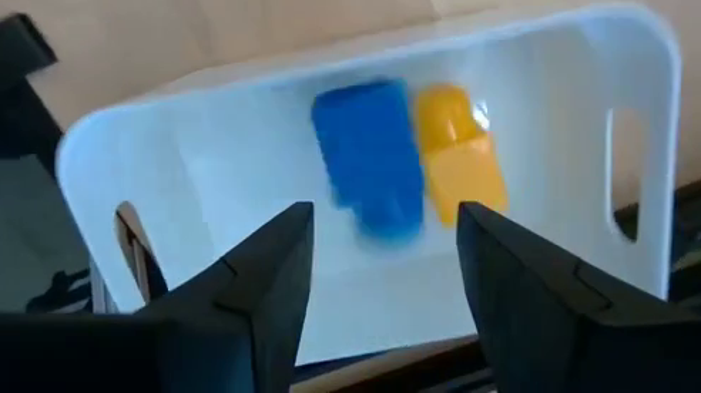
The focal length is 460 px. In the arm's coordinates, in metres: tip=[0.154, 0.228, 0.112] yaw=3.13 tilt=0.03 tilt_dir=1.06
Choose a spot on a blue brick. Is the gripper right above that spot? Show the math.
Blue brick: at (368, 158)
Spot straight below the gripper: (373, 116)
Offset right in the image ≈ -0.002 m
Offset up in the image ≈ -0.016 m
Image right, in the arm's axes = (cos(yaw), sin(yaw)) = (cos(3.13), sin(3.13)) = (-1.000, 0.012)
Image up, in the arm's axes = (-sin(yaw), cos(yaw)) = (-0.012, -1.000)
Move = offset right · image right + offset up · image up = -0.002 · (-1.000, 0.012) + (-0.016) · (-0.012, -1.000) = (0.002, 0.016) m
Goal = tip + move = (0.154, 0.228) + (0.002, 0.016) = (0.156, 0.244) m
Distance to move = √(0.002² + 0.016²) = 0.016 m
Lined up (within 0.02 m)? 0.016 < 0.02, so yes
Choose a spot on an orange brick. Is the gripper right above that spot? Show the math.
Orange brick: at (462, 151)
Spot straight below the gripper: (373, 116)
Offset right in the image ≈ 0.041 m
Offset up in the image ≈ -0.023 m
Image right, in the arm's axes = (cos(yaw), sin(yaw)) = (cos(3.13), sin(3.13)) = (-1.000, 0.012)
Image up, in the arm's axes = (-sin(yaw), cos(yaw)) = (-0.012, -1.000)
Move = offset right · image right + offset up · image up = 0.041 · (-1.000, 0.012) + (-0.023) · (-0.012, -1.000) = (-0.041, 0.023) m
Goal = tip + move = (0.154, 0.228) + (-0.041, 0.023) = (0.113, 0.251) m
Distance to move = √((-0.041)² + 0.023²) = 0.047 m
Lined up (within 0.02 m)? 0.047 ≥ 0.02, so no
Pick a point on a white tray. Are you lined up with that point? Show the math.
White tray: at (624, 50)
Spot straight below the gripper: (373, 116)
Offset right in the image ≈ 0.085 m
Offset up in the image ≈ 0.029 m
Image right, in the arm's axes = (cos(yaw), sin(yaw)) = (cos(3.13), sin(3.13)) = (-1.000, 0.012)
Image up, in the arm's axes = (-sin(yaw), cos(yaw)) = (-0.012, -1.000)
Move = offset right · image right + offset up · image up = 0.085 · (-1.000, 0.012) + 0.029 · (-0.012, -1.000) = (-0.085, -0.028) m
Goal = tip + move = (0.154, 0.228) + (-0.085, -0.028) = (0.069, 0.200) m
Distance to move = √((-0.085)² + (-0.028)²) = 0.089 m
Lined up (within 0.02 m)? 0.089 ≥ 0.02, so no
